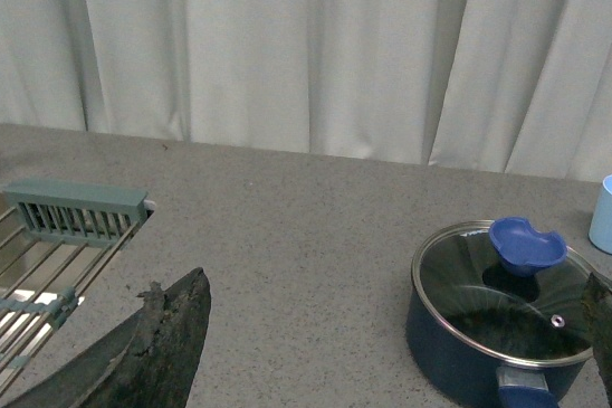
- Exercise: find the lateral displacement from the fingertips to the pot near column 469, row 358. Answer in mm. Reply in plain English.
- 79 mm right or so.
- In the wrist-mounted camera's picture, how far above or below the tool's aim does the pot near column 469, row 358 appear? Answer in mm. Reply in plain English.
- 200 mm down in the wrist view.
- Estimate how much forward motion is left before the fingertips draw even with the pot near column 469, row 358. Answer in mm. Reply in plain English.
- About 153 mm.
